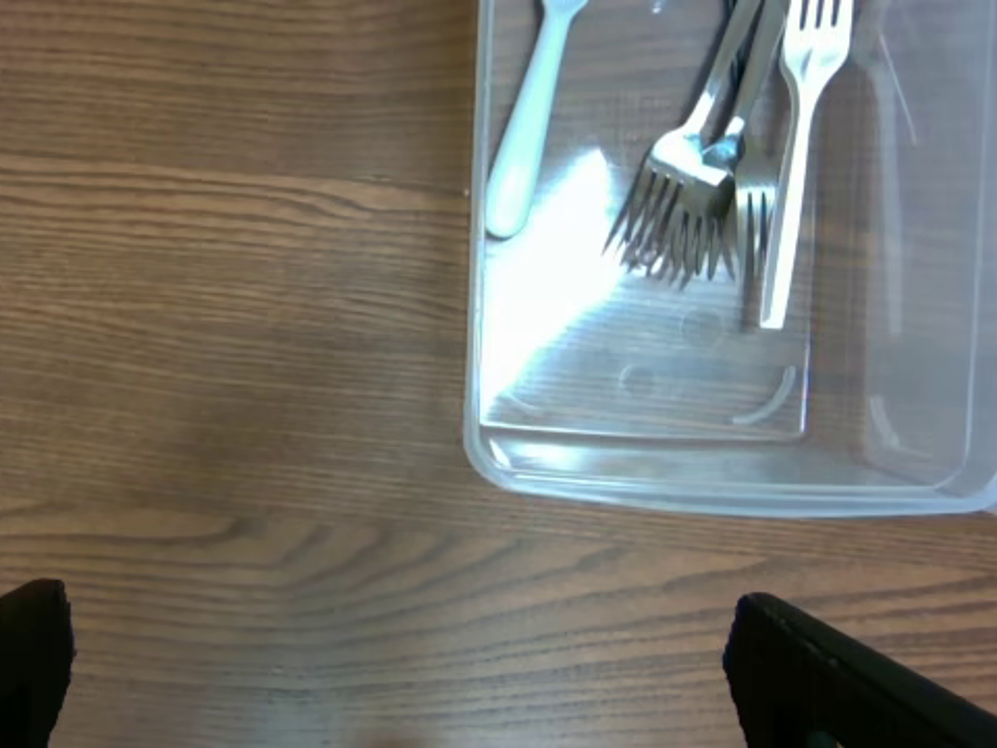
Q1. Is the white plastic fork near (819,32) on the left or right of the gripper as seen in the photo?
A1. right

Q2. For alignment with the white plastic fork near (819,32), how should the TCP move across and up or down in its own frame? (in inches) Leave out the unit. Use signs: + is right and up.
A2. (7.4, 3.1)

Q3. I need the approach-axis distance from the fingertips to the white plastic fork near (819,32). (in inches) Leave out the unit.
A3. 10.7

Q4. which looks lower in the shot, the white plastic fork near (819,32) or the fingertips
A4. the fingertips

